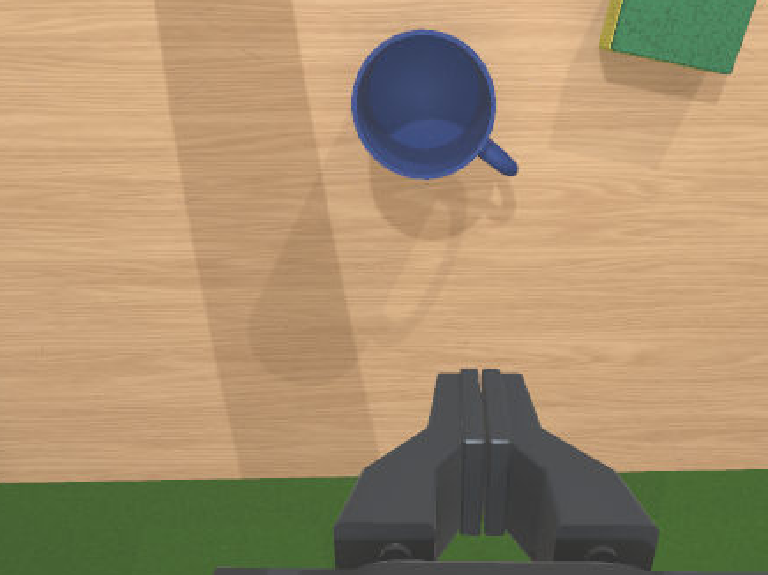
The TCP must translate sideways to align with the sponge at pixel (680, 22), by 15 centimetres to the right.
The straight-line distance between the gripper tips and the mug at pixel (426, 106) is 36 centimetres.
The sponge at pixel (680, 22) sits 42 centimetres from the camera.
